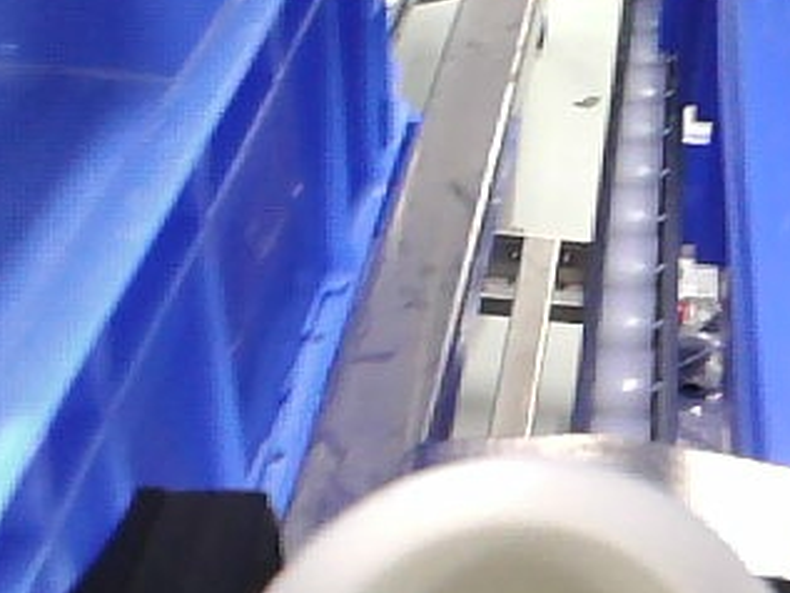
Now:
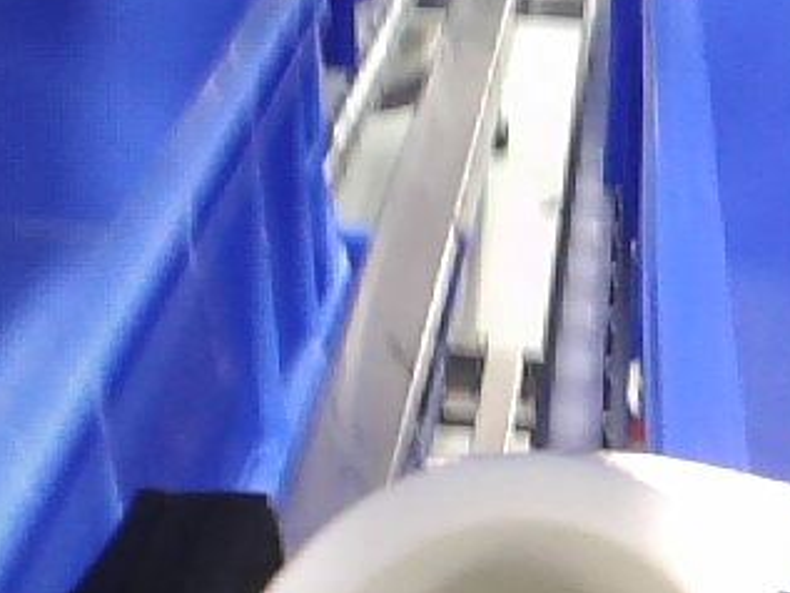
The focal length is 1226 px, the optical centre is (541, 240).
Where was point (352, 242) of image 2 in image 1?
[407, 102]
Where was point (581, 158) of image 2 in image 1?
[635, 29]
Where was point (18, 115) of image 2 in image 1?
out of view
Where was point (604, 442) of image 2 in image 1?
[658, 303]
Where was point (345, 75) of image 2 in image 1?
out of view
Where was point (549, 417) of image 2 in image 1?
[601, 284]
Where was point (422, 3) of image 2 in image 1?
out of view
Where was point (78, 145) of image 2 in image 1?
out of view
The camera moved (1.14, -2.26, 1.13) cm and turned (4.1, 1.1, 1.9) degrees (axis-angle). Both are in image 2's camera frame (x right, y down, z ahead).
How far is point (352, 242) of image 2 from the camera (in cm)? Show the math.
Same point in image 1: (407, 102)
Lens distortion: small
Corrected for the turn = (407, 102) rotated by (-4.1, -1.1, -1.9) degrees = (381, 195)
Shift in y = 195 - 242 = -47 px
Pixels from centre = 195 - 240 = -45 px
Depth = (focal length * move down - pixels from centre * move ahead) / shift = (1226 * (-2.26) - (-45) * 1.13) / (-47) = (-2770.76 - (-50.85)) / (-47) = -2719.91 / (-47) = 57.9 cm
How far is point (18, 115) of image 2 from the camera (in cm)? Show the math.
Same point in image 1: out of view, so can't triangulate
Depth: about 52.1 cm
